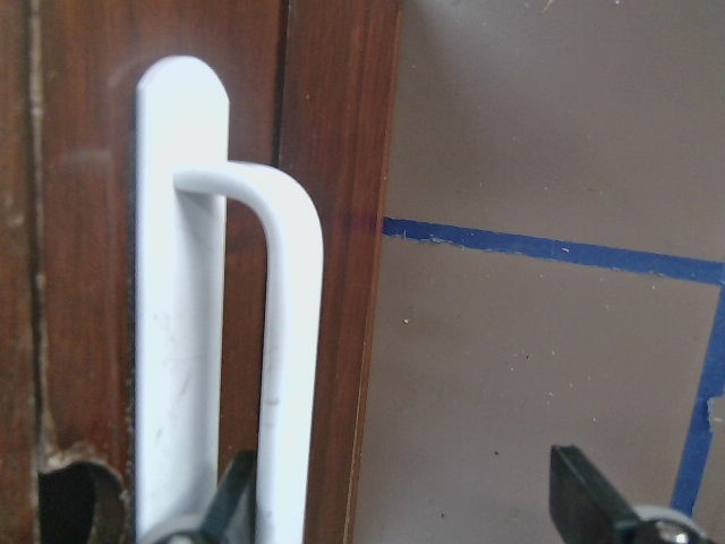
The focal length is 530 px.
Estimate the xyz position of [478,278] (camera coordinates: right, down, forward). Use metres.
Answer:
(0.057, 0.002, 0.262)

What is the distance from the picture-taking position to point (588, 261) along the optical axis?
24.3 cm

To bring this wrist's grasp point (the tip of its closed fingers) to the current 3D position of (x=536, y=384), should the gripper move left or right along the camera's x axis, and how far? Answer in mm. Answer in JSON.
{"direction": "right", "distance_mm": 73}

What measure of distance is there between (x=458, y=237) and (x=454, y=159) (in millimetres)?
38

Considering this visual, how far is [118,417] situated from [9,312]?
0.037 metres

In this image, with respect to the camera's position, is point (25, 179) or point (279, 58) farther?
point (279, 58)

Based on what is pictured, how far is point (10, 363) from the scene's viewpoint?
3.49 inches

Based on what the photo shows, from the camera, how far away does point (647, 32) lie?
0.222 metres

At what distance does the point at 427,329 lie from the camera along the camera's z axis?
275 mm

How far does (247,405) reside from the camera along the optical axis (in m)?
0.166

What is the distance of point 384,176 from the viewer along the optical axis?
267mm

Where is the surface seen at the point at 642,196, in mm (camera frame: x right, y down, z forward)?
(123, -34, 231)

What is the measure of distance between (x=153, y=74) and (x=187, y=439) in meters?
0.085

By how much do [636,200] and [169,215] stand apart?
202 mm

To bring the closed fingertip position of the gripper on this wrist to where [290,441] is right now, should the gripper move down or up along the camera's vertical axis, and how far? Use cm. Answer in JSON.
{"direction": "up", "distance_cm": 2.1}

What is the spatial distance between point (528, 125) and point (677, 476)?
17.7 centimetres

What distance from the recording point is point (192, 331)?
12.6 cm

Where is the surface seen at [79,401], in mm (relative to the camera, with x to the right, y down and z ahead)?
(-56, 25, 104)

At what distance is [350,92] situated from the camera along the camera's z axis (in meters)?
0.209

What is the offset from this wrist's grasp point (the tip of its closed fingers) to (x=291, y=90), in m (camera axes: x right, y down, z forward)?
(-0.035, -0.115, 0.003)

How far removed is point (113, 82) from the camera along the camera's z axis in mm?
101

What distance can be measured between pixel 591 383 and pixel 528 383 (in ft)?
0.095

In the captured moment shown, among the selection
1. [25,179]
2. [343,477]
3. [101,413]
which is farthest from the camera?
[343,477]

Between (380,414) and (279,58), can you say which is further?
(380,414)

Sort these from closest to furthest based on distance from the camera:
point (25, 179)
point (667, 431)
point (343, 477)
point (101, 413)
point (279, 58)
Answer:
1. point (25, 179)
2. point (101, 413)
3. point (279, 58)
4. point (667, 431)
5. point (343, 477)

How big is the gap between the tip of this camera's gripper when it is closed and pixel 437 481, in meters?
0.139

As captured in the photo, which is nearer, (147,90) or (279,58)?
(147,90)
